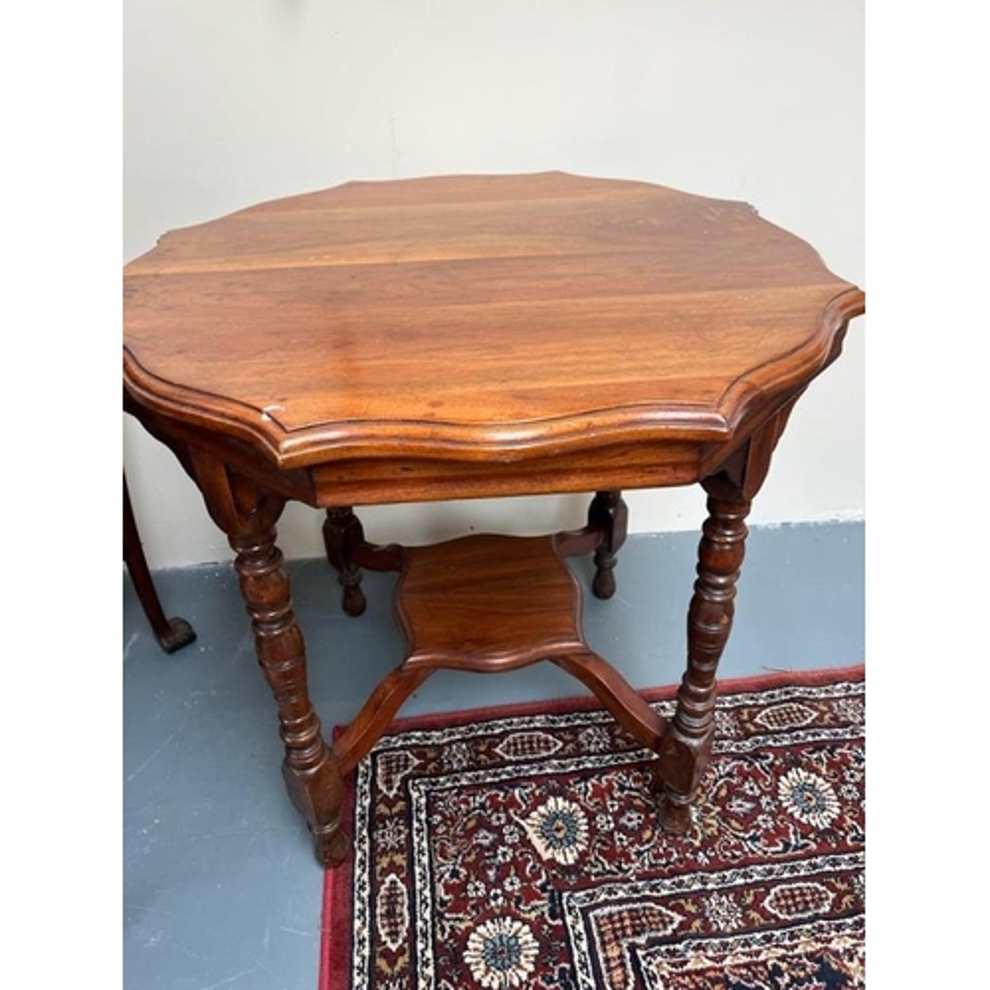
1. What's the depth of the table's front leg at (x=713, y=618) in this frame?
1.54 m.
2. closer one? the turned wooden leg at (x=278, y=646) / the spot at (x=361, y=82)
The turned wooden leg at (x=278, y=646).
3. Would you say the spot at (x=325, y=292) or the spot at (x=278, y=135) is farther from the camera?
The spot at (x=278, y=135).
4. What distance separates the spot at (x=743, y=36) from the camera?
1.94 m.
5. How much is the distance from the table's front leg at (x=713, y=618) to the turned wooden leg at (x=278, y=646)?
0.54 m.
6. Estimate the real-world distance between the spot at (x=278, y=135) and the spot at (x=361, y=82).
0.16 m.
7. So how far is the spot at (x=325, y=292) from the spot at (x=743, y=36)?
0.90 m.
